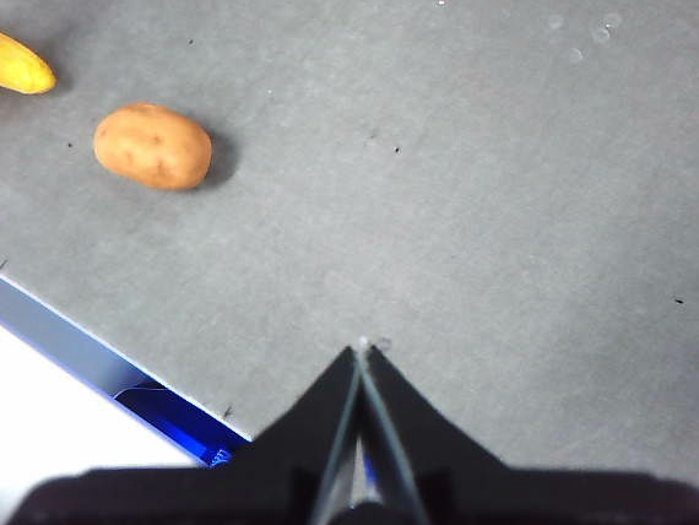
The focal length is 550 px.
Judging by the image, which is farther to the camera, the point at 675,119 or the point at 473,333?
the point at 675,119

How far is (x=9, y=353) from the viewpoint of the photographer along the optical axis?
16.77 inches

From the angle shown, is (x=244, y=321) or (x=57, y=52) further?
(x=57, y=52)

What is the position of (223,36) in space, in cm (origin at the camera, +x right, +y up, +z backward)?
(-11.4, 20.6, -50.4)

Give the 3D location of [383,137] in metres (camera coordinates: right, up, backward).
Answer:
(0.029, 0.106, -0.467)

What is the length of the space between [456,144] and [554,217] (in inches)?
3.96

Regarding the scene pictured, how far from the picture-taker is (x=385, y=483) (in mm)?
95

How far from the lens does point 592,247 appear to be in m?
0.430

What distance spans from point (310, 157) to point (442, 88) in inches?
5.15

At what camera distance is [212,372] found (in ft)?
1.364

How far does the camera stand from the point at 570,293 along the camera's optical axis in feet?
1.379

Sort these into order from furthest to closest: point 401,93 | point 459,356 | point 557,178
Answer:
point 401,93
point 557,178
point 459,356

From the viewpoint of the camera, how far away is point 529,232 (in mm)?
436

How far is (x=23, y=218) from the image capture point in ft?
1.501

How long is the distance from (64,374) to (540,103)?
1.436 ft

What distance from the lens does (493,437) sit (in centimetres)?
39.3

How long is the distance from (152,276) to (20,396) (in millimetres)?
126

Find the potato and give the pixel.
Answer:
(152, 146)
